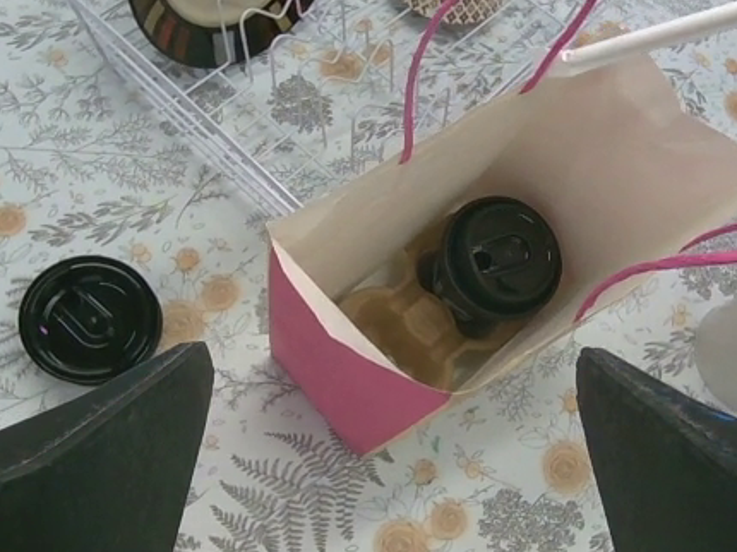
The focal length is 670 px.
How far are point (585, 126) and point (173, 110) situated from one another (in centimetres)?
36.6

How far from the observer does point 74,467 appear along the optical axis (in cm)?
9.1

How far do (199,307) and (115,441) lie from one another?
44.2 centimetres

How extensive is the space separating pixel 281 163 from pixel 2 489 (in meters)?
0.532

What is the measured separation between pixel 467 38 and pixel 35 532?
0.667 meters

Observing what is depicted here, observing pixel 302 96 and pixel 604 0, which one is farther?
pixel 604 0

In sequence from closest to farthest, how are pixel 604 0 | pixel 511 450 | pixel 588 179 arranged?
pixel 588 179 < pixel 511 450 < pixel 604 0

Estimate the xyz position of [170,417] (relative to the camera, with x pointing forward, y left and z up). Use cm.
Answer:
(12.7, 3.7, -2.6)

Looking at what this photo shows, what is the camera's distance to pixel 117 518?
0.340 ft

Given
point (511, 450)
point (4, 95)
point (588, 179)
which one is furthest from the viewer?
point (4, 95)

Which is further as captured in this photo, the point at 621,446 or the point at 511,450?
the point at 511,450

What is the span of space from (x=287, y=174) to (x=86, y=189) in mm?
164

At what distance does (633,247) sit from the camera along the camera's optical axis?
0.409 metres

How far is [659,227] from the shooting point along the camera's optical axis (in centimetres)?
38.4

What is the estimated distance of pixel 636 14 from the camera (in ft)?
2.375

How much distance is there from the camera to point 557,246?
471 millimetres

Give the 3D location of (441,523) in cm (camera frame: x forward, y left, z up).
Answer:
(50.1, -5.5, -18.6)

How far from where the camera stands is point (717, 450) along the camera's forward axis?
3.39 inches

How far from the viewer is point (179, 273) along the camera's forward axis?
543 millimetres

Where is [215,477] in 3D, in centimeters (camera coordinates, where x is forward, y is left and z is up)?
(49.1, 11.1, -14.6)

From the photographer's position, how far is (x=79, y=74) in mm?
597

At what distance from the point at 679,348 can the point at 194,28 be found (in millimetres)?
497

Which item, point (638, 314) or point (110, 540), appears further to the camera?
point (638, 314)
